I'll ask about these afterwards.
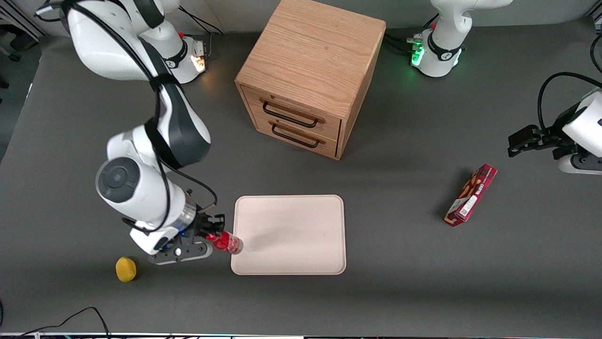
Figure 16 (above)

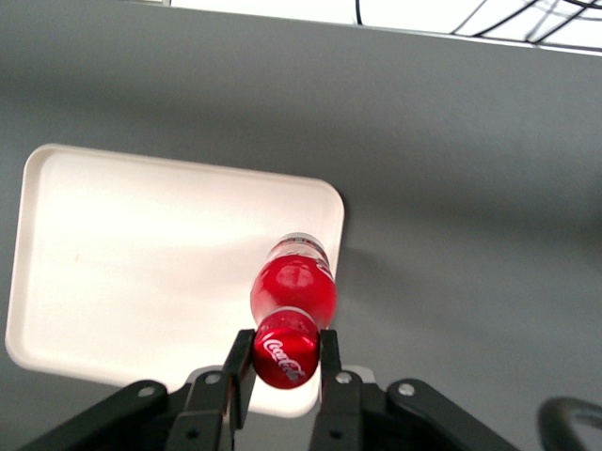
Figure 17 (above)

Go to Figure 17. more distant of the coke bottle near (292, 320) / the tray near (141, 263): The tray.
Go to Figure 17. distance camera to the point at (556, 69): 38.4 centimeters.
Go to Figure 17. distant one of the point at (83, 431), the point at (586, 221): The point at (586, 221).
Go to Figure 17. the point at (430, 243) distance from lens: 39.8 centimeters.
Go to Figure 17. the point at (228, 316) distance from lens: 41.3 centimeters.
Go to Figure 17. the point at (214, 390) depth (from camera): 10.3 centimeters.
